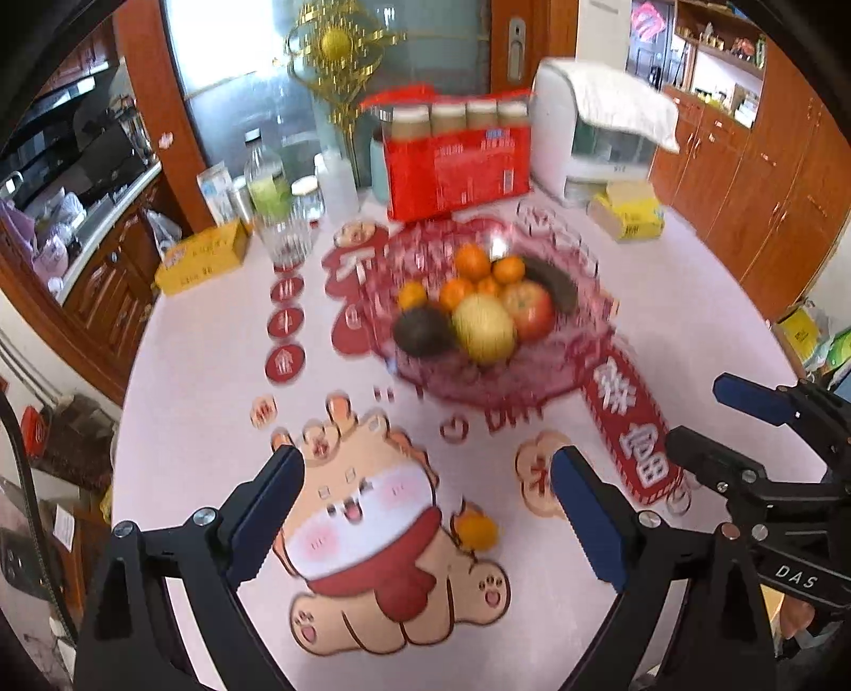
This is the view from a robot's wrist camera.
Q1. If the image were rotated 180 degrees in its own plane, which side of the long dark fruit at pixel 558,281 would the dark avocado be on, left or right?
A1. right

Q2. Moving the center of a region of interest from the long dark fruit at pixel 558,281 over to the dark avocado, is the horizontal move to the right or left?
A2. left

